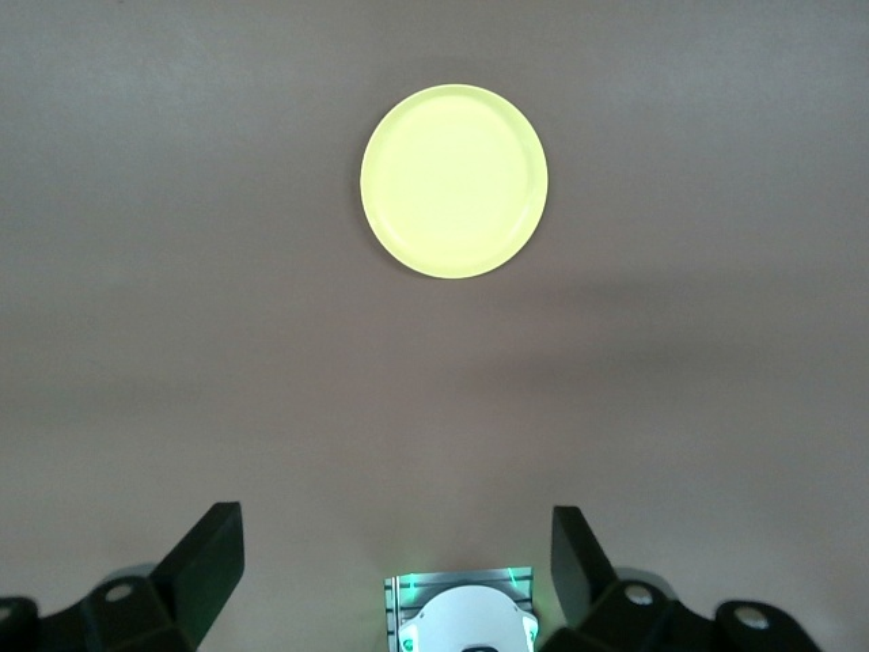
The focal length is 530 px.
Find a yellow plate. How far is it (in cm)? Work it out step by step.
Position in the image: (454, 182)
Edges: (386, 248), (521, 114)
Size in the image = sqrt((521 - 386)**2 + (248 - 114)**2) = 190 px
True size ~ 18.5 cm
Depth = focal length * true size / size in the image = 530 * 18.5 / 190 = 51.6 cm
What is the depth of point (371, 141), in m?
0.502
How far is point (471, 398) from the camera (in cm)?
59.3
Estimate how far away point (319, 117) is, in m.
0.503
